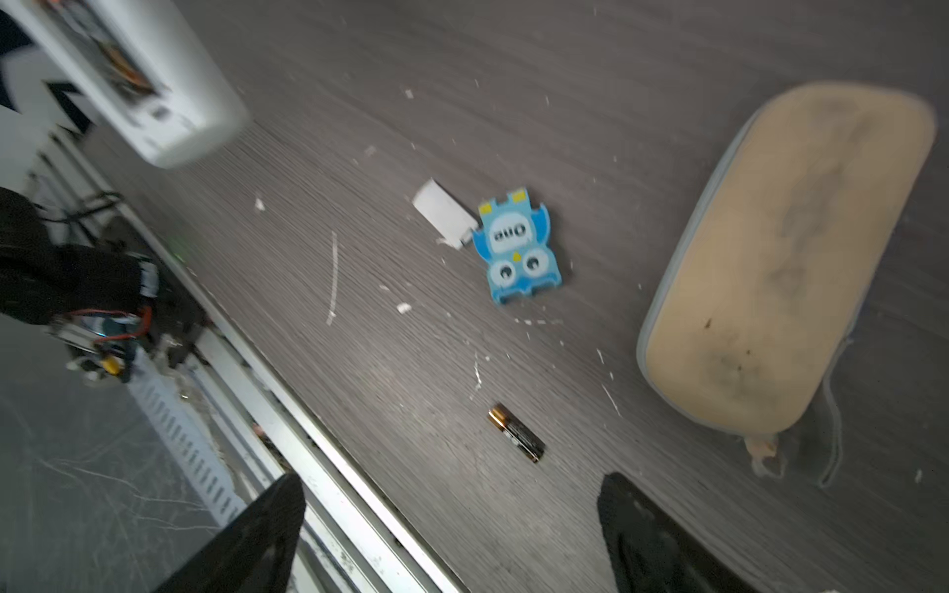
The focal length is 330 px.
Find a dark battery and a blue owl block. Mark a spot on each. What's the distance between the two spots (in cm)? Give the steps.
Dark battery: pixel (505, 421), depth ≈ 22.7 cm
Blue owl block: pixel (512, 237), depth ≈ 23.2 cm
Offset across the image ≈ 11.9 cm
Depth offset = 23.2 - 22.7 = 0.5 cm
Straight-line distance = √(offset across the image² + depth offset²) = √(11.9² + 0.5²) = 11.9 cm
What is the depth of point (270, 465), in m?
0.29
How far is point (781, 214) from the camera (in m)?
0.17
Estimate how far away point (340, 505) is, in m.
0.26
